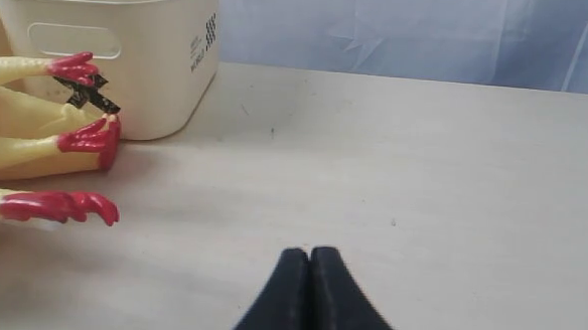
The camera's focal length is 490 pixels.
Operator: Tell me whether the red feet at x=75, y=204 is left or right of the end effector.
Robot: Left.
Operator: How far past the fingertips, in the pointing direction, is the red feet at x=75, y=204?
Robot: ~0.162 m.
